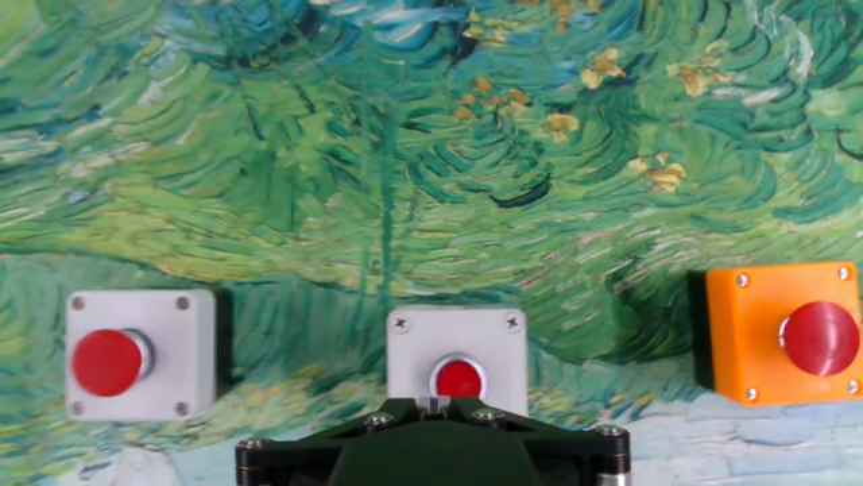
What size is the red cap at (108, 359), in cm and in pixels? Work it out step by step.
Actual span ≈ 3.4 cm
Edge pixels: (81, 387), (130, 338)
Span in the image = sqrt((130 - 81)^2 + (387 - 338)^2) = 69 px
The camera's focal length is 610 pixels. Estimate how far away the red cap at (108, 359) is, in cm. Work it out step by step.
Depth = focal length * actual span / span in the image = 610 * 3.4 / 69 = 30.1 cm
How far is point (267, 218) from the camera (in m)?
0.407
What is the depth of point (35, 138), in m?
0.407
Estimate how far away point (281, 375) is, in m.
0.405
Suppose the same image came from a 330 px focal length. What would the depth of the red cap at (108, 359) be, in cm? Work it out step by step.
Depth = focal length * actual span / span in the image = 330 * 3.4 / 69 = 16.3 cm
